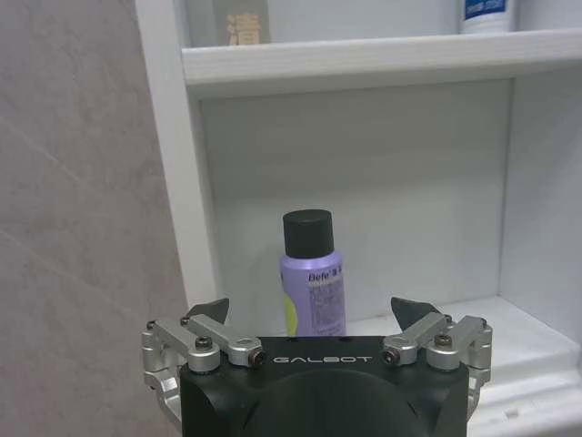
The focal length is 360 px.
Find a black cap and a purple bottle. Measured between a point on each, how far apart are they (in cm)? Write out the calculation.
Black cap: pixel (307, 229), depth ≈ 23.7 cm
Purple bottle: pixel (312, 278), depth ≈ 23.8 cm
Offset across the image ≈ 3.2 cm
Depth offset = 23.8 - 23.7 = 0.1 cm
Total distance = sqrt(offset across the image^2 + depth offset^2) = sqrt(3.2^2 + 0.1^2) = 3.2 cm
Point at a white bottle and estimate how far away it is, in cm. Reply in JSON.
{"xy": [482, 15], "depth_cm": 26.2}
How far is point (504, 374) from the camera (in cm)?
26.2
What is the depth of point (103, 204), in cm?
28.2
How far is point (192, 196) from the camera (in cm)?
19.0
